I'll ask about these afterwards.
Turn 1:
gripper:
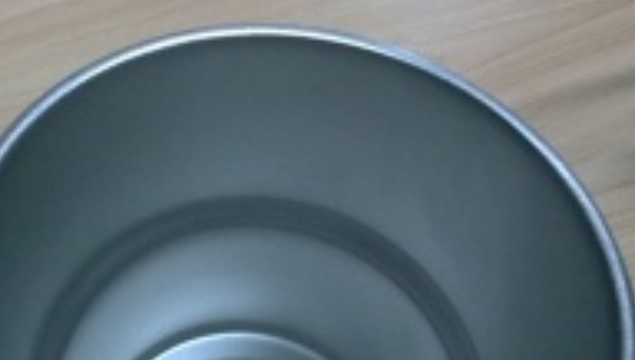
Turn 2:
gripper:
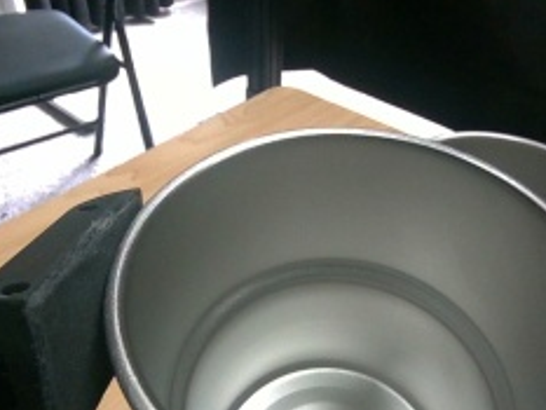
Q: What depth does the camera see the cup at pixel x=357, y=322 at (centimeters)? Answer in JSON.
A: {"value_cm": 12.1}
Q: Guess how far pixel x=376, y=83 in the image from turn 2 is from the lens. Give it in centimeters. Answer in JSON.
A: {"value_cm": 141.7}
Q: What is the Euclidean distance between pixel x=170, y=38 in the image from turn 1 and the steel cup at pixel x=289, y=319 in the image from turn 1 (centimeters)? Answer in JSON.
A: {"value_cm": 6.2}
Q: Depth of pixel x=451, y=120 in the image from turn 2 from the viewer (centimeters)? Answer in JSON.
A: {"value_cm": 131.3}
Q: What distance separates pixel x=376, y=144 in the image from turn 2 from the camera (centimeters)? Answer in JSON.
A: {"value_cm": 9.2}
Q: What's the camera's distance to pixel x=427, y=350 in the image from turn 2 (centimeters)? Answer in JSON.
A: {"value_cm": 11.2}
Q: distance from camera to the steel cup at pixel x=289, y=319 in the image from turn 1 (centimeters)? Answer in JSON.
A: {"value_cm": 13.8}
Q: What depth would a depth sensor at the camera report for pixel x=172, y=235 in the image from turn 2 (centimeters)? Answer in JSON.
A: {"value_cm": 8.6}
